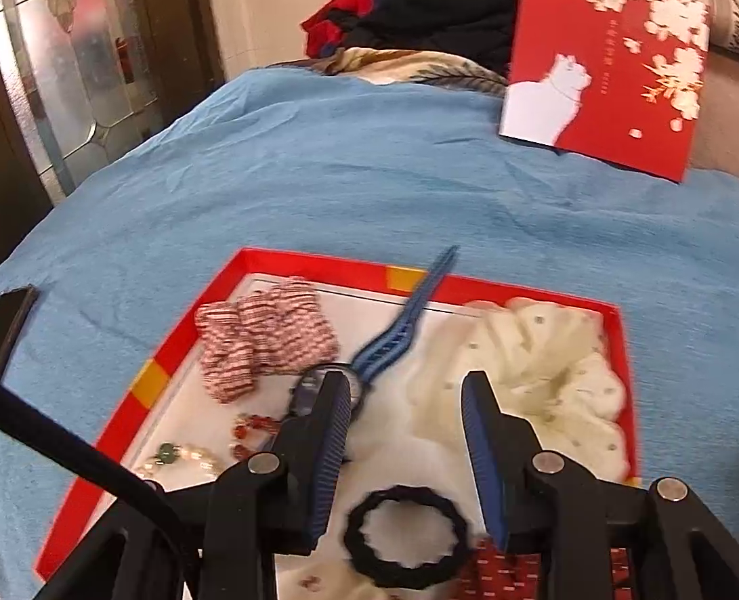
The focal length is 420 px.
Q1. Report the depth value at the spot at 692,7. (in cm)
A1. Roughly 27.3 centimeters

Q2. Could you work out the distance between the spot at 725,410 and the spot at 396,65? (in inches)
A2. Roughly 24.0 inches

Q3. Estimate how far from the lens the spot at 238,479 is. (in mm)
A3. Roughly 74 millimeters

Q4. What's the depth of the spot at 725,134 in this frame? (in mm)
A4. Roughly 380 millimeters

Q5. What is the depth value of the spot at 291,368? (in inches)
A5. Roughly 9.0 inches

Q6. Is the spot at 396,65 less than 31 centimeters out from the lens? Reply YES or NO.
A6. NO

